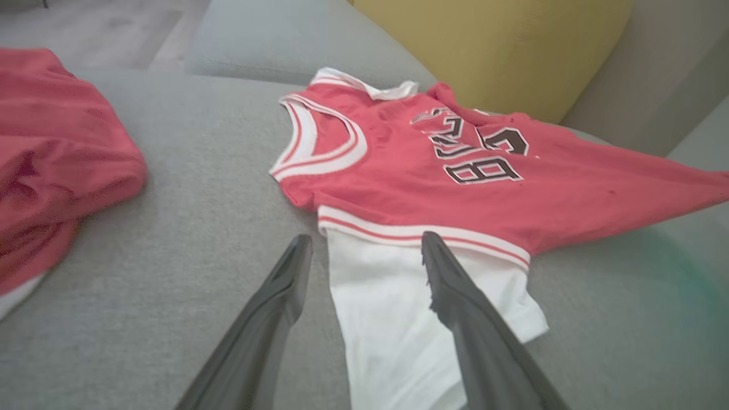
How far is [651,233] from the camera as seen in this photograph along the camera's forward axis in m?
0.298

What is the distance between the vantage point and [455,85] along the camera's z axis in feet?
2.242

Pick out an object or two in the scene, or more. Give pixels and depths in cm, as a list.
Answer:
- white sleeve (399,319): 15.7 cm

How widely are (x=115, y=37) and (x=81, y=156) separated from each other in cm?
170.1

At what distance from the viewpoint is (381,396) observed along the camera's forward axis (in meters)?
0.136

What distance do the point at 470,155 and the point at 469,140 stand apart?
31 mm

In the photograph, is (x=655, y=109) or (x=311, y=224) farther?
(x=655, y=109)

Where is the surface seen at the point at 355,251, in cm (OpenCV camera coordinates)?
(-0.6, 2.1, 17.6)

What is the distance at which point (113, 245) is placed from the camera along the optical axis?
5.83 inches

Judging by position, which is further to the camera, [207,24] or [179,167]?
[207,24]

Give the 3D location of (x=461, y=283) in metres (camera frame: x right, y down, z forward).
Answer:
(0.028, 0.019, 0.080)

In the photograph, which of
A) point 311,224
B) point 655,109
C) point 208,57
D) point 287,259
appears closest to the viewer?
point 287,259

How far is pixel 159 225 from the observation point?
163 mm

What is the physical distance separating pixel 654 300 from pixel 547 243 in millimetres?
121

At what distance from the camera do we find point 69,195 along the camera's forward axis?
0.129 metres

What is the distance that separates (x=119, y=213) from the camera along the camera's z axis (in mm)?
161

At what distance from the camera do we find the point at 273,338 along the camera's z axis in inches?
2.71

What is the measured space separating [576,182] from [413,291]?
19.9cm
